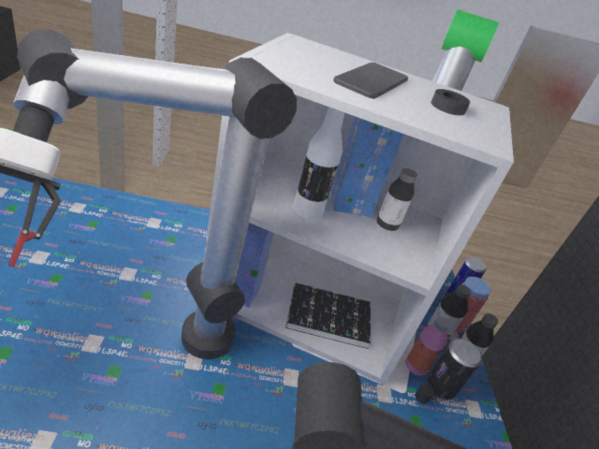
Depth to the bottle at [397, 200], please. roughly 33.2 in
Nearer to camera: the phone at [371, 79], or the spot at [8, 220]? the phone at [371, 79]
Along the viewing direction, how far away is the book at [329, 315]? roughly 39.4 in
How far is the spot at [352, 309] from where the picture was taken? roughly 40.6 in
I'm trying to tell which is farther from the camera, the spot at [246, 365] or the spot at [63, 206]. the spot at [63, 206]
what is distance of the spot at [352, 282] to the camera roughly 44.6 in
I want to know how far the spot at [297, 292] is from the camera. roughly 40.8 in
